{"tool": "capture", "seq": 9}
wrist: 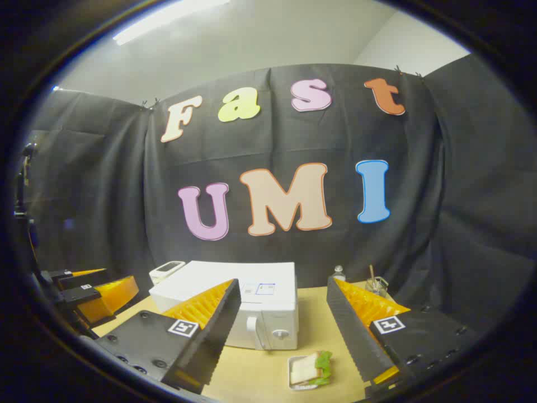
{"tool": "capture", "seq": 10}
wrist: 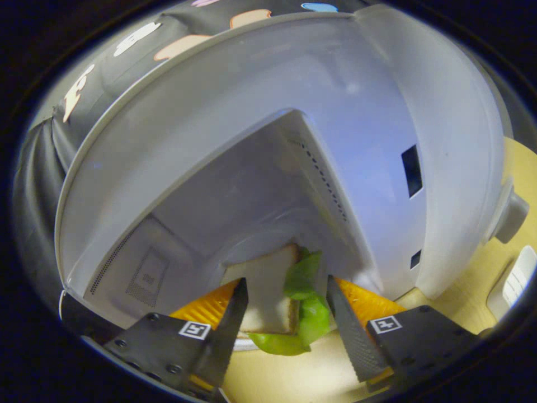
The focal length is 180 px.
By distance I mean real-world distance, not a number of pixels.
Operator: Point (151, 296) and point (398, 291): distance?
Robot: about 325 mm
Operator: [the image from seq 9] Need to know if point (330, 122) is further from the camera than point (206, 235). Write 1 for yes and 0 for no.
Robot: 0
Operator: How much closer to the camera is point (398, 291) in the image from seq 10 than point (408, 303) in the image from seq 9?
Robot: 493 mm
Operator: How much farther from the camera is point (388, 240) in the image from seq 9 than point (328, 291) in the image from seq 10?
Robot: 563 mm
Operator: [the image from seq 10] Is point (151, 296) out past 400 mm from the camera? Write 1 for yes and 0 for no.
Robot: 0
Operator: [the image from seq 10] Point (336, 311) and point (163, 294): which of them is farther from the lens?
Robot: point (163, 294)
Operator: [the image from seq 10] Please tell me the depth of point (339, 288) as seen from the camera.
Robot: about 97 mm
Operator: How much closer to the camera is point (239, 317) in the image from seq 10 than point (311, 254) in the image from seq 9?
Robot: 655 mm
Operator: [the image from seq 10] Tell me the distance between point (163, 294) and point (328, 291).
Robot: about 260 mm
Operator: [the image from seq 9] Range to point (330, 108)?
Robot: about 703 mm
